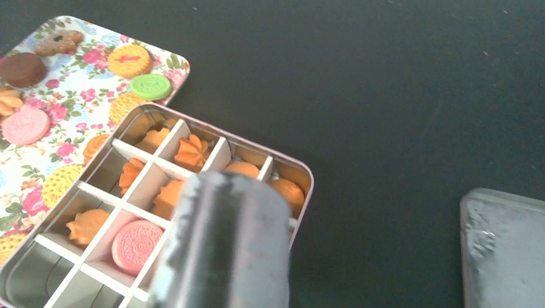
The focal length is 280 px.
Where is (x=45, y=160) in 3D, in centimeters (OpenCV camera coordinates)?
(-23.2, 0.6, 28.6)

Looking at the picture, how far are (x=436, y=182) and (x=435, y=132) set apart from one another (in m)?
0.065

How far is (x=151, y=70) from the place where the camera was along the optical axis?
340mm

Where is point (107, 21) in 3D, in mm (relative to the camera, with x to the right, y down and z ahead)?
(-228, -187, 386)

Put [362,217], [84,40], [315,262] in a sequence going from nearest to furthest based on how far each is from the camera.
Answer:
[315,262] < [362,217] < [84,40]

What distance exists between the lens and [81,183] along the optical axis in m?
0.229

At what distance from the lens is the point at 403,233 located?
0.269 m

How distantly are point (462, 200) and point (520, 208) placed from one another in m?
0.058

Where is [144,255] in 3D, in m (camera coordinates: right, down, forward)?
(-0.097, 0.078, 0.214)

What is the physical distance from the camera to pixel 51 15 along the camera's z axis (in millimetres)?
388

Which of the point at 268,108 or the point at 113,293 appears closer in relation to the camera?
the point at 113,293

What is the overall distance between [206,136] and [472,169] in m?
0.287

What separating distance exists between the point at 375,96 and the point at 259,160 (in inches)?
7.13

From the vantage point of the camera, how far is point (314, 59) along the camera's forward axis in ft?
1.202

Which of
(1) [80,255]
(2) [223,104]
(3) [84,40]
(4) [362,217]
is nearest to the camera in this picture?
(1) [80,255]

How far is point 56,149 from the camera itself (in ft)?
0.955

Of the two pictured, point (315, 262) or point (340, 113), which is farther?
point (340, 113)

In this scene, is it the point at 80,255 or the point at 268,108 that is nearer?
the point at 80,255

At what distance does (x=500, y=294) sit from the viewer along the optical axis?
0.245 m

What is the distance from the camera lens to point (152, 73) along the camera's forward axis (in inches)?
13.31

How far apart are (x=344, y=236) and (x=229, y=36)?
0.294m

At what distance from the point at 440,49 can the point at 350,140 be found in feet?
0.694

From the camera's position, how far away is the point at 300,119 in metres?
0.323
